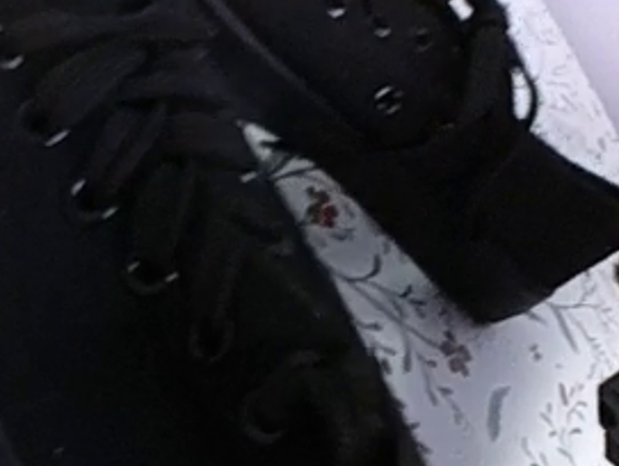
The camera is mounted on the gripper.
The distance from the camera to the point at (528, 277) exceeds that to the point at (60, 389) by 16.2 cm.
Comparing the point at (186, 396) and the point at (512, 183), the more distant object is the point at (512, 183).
Of the point at (576, 181) and the point at (12, 71), the camera is closer to the point at (12, 71).
The image puts the point at (300, 368) at a depth of 11.8 cm.
Measured in 3D, the distance from the point at (528, 277) to the point at (576, 181) is 3.9 cm.
Straight-line distance, the point at (300, 368) to the point at (186, 396): 1.9 cm.
